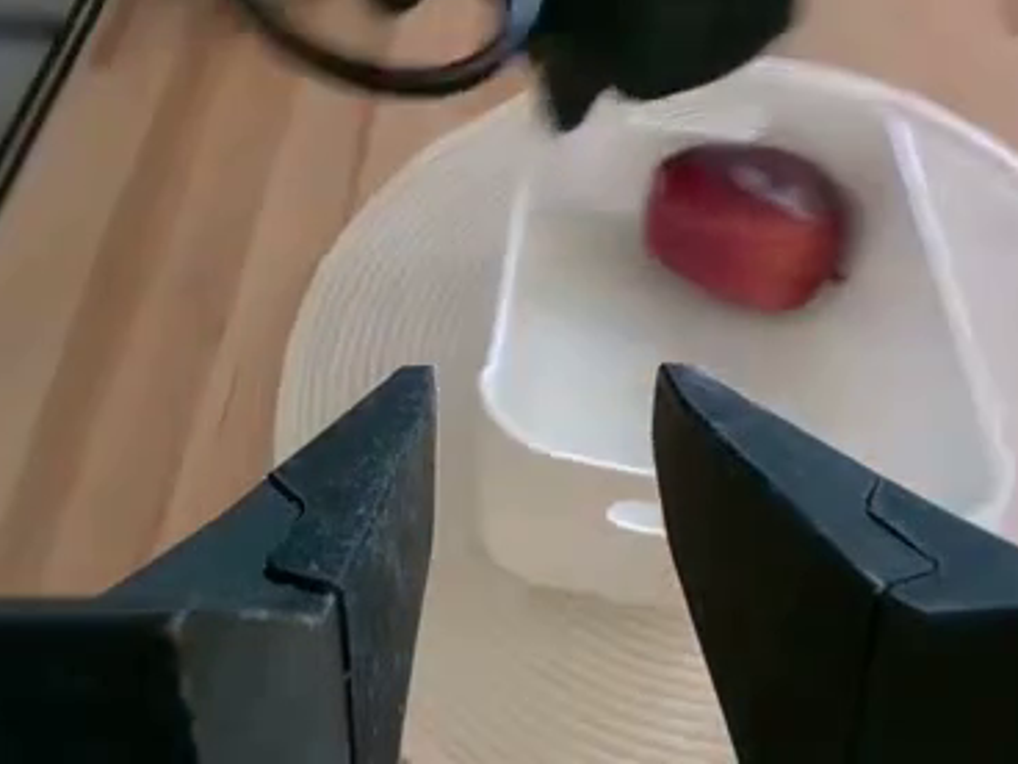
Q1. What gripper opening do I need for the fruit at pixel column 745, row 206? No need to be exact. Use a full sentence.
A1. The real-world width of the fruit at pixel column 745, row 206 is close to 3 in.

